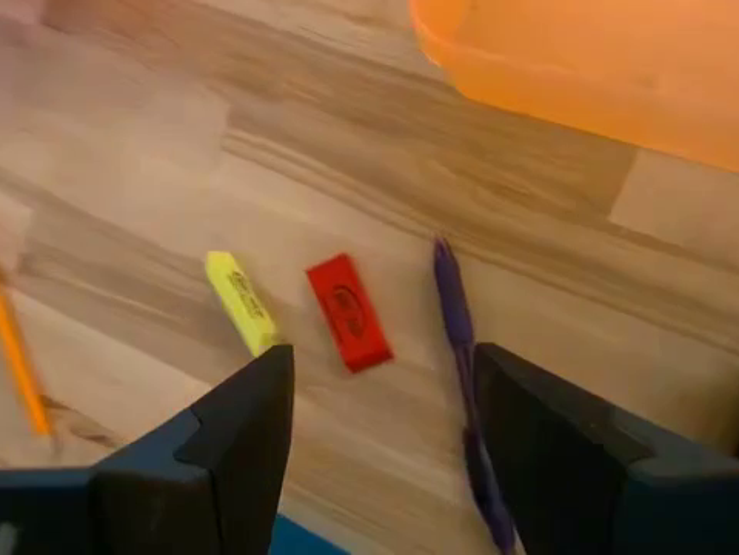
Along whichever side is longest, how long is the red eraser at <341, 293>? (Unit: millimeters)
48 millimeters

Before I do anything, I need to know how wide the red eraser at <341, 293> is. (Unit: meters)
0.020 meters

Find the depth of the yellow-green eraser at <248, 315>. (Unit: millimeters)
222 millimeters

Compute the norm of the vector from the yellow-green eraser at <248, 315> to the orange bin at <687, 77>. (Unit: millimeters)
199 millimeters

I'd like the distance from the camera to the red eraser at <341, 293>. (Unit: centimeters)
21.6 centimeters

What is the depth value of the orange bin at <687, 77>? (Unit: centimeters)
18.8 centimeters

